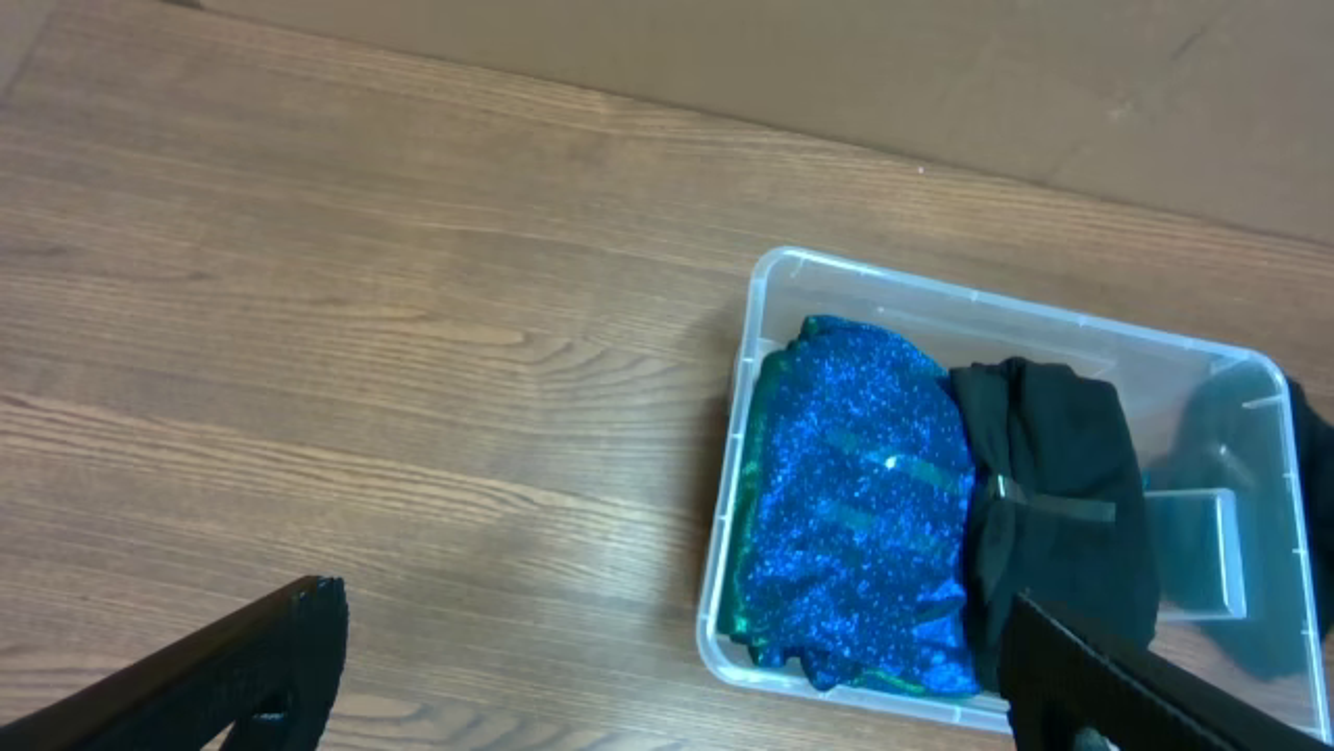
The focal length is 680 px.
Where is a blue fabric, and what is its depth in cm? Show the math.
Location: (855, 489)
Opposite edges: (847, 682), (867, 326)
Size in the image = √((867 - 847)² + (682 - 326)²) = 357 px
True size ≈ 22.3 cm
Depth = focal length · true size / size in the image = 680 · 22.3 / 357 = 42.5 cm
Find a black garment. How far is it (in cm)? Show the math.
Location: (1057, 549)
Opposite edges: (967, 530), (1142, 502)
Size in the image = √((1142 - 967)² + (530 - 502)²) = 177 px
True size ≈ 11.3 cm
Depth = focal length · true size / size in the image = 680 · 11.3 / 177 = 43.4 cm
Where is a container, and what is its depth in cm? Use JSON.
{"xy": [1201, 389], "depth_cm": 51.5}
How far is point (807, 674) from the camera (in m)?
0.379
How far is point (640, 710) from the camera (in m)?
0.489
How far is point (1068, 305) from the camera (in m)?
0.639
